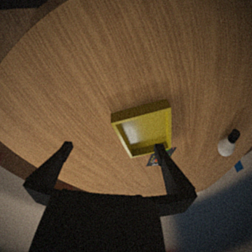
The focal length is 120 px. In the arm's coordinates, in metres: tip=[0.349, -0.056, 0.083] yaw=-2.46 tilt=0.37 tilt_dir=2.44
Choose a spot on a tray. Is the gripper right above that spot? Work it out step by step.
Tray: at (143, 127)
Going straight down, the gripper lands at: (112, 106)
Gap right in the image ≈ 0.045 m
Gap up in the image ≈ -0.041 m
Image right, in the arm's axes = (cos(yaw), sin(yaw)) = (cos(-2.46), sin(-2.46)) = (-0.777, -0.630)
Image up, in the arm's axes = (-sin(yaw), cos(yaw)) = (0.630, -0.777)
Move = gap right × image right + gap up × image up = 0.045 × (-0.777, -0.630) + (-0.041) × (0.630, -0.777) = (-0.061, 0.004) m
New position = tip + move = (0.349, -0.056) + (-0.061, 0.004) = (0.288, -0.052) m
Length of the move = √((-0.061)² + 0.004²) = 0.061 m
Lined up (within 0.02 m)? 0.061 ≥ 0.02, so no
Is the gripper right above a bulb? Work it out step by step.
Bulb: at (229, 143)
Going straight down, the gripper lands at: (112, 106)
Gap right in the image ≈ 0.261 m
Gap up in the image ≈ -0.088 m
Image right, in the arm's axes = (cos(yaw), sin(yaw)) = (cos(-2.46), sin(-2.46)) = (-0.777, -0.630)
Image up, in the arm's axes = (-sin(yaw), cos(yaw)) = (0.630, -0.777)
Move = gap right × image right + gap up × image up = 0.261 × (-0.777, -0.630) + (-0.088) × (0.630, -0.777) = (-0.258, -0.096) m
New position = tip + move = (0.349, -0.056) + (-0.258, -0.096) = (0.091, -0.152) m
Length of the move = √((-0.258)² + (-0.096)²) = 0.275 m
Lined up (within 0.02 m)? 0.275 ≥ 0.02, so no
